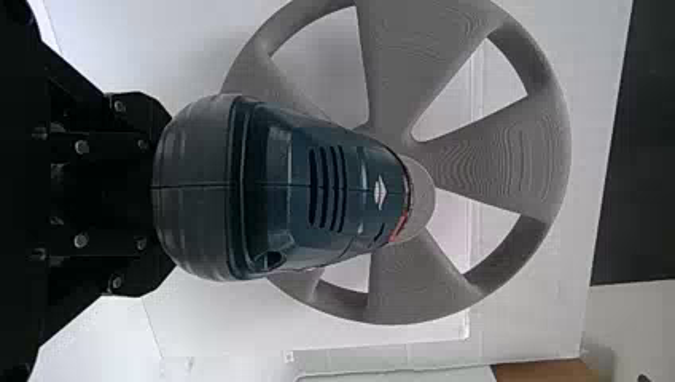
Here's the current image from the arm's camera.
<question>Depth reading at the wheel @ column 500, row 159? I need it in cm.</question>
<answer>Approximately 26 cm</answer>
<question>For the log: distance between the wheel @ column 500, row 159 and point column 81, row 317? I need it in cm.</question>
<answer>Approximately 40 cm</answer>
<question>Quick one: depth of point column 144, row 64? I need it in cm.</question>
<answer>Approximately 34 cm</answer>
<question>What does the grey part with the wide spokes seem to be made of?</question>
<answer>Plastic, by the look of it</answer>
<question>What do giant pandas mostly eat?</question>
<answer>Giant pandas mostly eat bamboo.</answer>
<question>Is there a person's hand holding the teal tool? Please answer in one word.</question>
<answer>No</answer>
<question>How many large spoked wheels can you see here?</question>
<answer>Just one</answer>
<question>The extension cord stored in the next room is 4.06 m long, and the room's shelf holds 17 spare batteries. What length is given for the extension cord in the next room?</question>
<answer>The extension cord is given as 4.06 m long.</answer>
